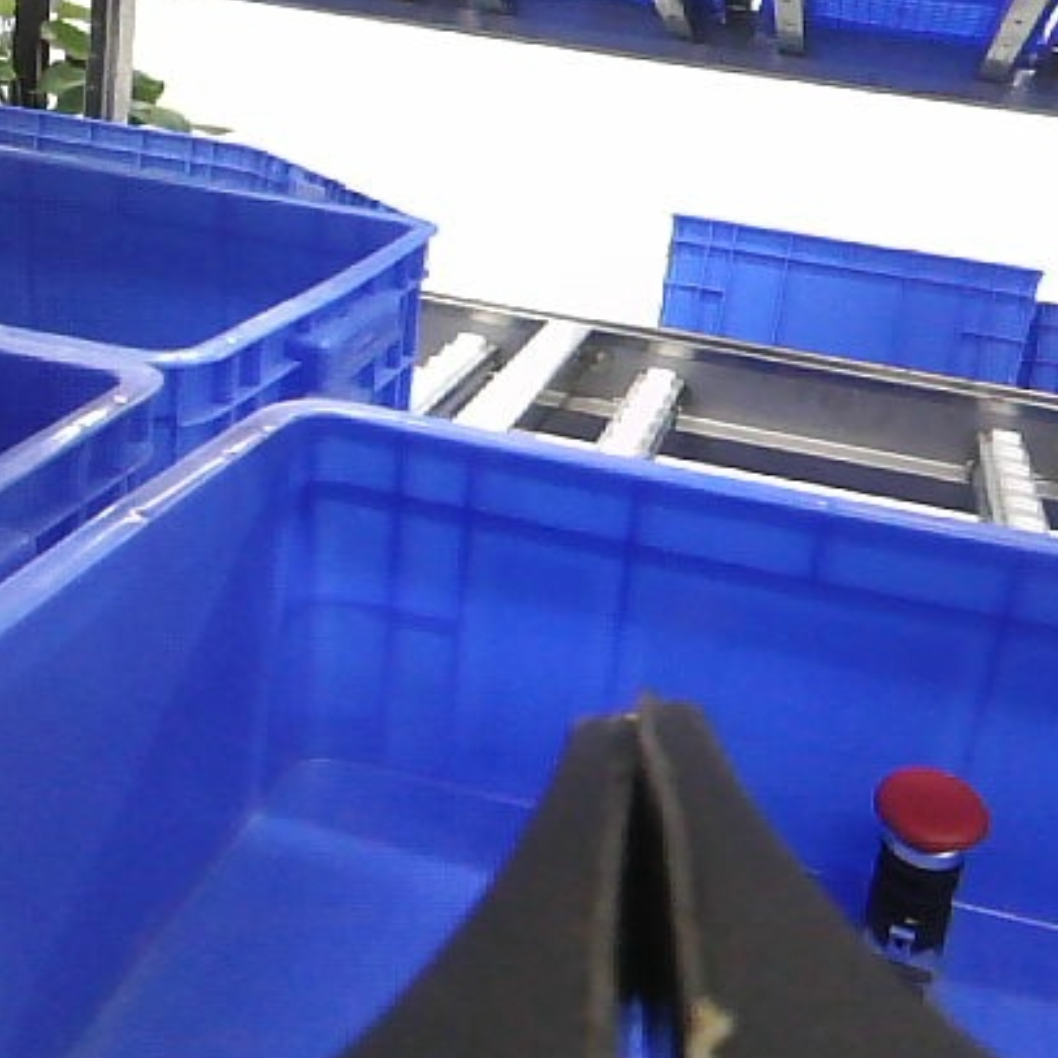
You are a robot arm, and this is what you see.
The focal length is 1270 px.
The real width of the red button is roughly 1.4in.
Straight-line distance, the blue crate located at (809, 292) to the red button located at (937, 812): 30.4in.
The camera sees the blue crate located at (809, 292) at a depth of 45.1in.
